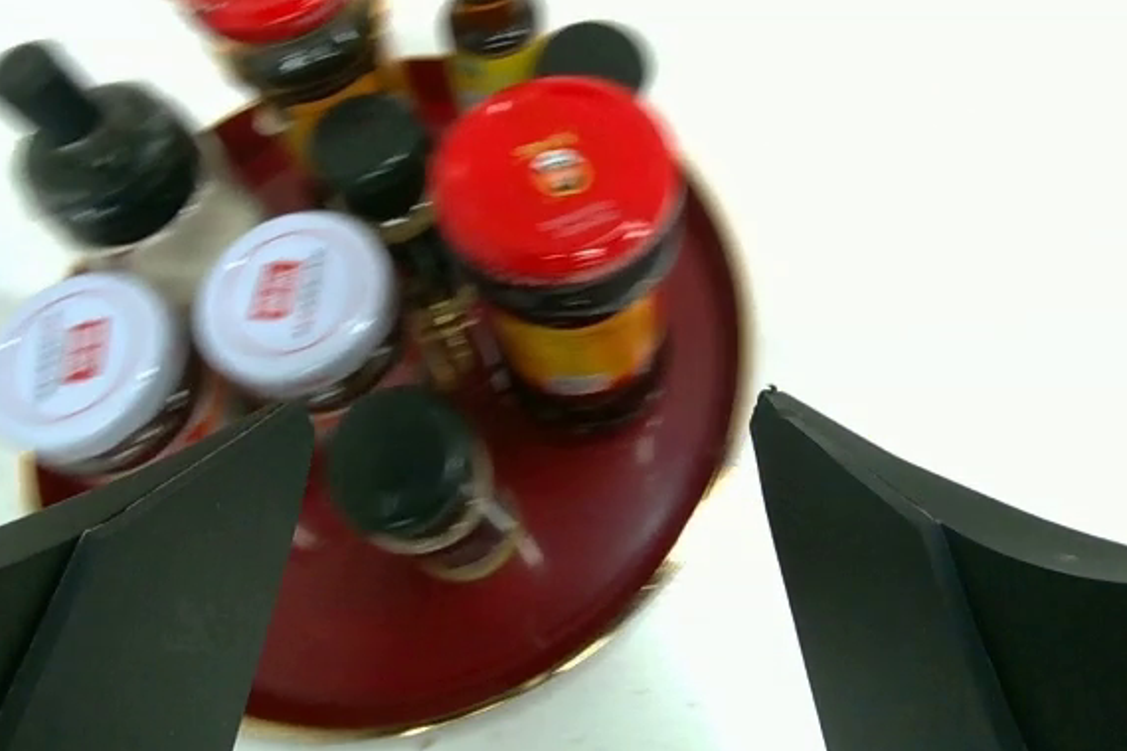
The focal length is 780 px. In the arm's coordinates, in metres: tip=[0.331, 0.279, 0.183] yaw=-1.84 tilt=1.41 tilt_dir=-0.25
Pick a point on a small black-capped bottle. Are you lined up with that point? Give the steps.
Small black-capped bottle: pixel (404, 467)
Going straight down, the gripper lands at: (592, 585)
Gap right in the picture: about -0.036 m
Gap up in the picture: about 0.005 m
Picture right, in the arm's axes = (cos(yaw), sin(yaw)) = (cos(-1.84), sin(-1.84)) = (-0.266, -0.964)
Picture up, in the arm's axes = (-sin(yaw), cos(yaw)) = (0.964, -0.266)
Move = gap right * picture right + gap up * picture up = -0.036 * (-0.266, -0.964) + 0.005 * (0.964, -0.266) = (0.014, 0.033) m
New position = tip + move = (0.331, 0.279) + (0.014, 0.033) = (0.345, 0.312) m
Distance to move = sqrt(0.014^2 + 0.033^2) = 0.036 m
Lined up (within 0.02 m)? 0.036 >= 0.02, so no
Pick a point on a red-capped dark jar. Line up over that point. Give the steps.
Red-capped dark jar: pixel (554, 190)
Going straight down, the gripper lands at: (592, 585)
Gap right in the picture: about 0.003 m
Gap up in the picture: about 0.071 m
Picture right, in the arm's axes = (cos(yaw), sin(yaw)) = (cos(-1.84), sin(-1.84)) = (-0.266, -0.964)
Picture up, in the arm's axes = (-sin(yaw), cos(yaw)) = (0.964, -0.266)
Move = gap right * picture right + gap up * picture up = 0.003 * (-0.266, -0.964) + 0.071 * (0.964, -0.266) = (0.068, -0.022) m
New position = tip + move = (0.331, 0.279) + (0.068, -0.022) = (0.399, 0.257) m
Distance to move = sqrt(0.068^2 + (-0.022)^2) = 0.071 m
Lined up before moving (within 0.02 m)? 0.071 >= 0.02, so no
